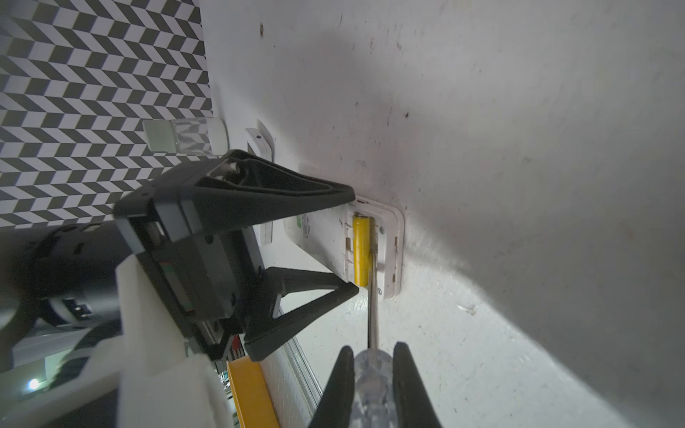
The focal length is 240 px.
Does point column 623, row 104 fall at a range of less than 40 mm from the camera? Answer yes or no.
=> No
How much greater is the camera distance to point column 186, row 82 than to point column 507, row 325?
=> 411 mm
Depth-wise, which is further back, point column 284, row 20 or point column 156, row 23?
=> Point column 156, row 23
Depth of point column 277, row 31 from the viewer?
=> 212 mm
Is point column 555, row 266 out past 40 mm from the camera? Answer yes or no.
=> Yes
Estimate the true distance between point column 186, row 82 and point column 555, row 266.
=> 688 mm
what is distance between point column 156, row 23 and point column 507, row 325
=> 687 mm
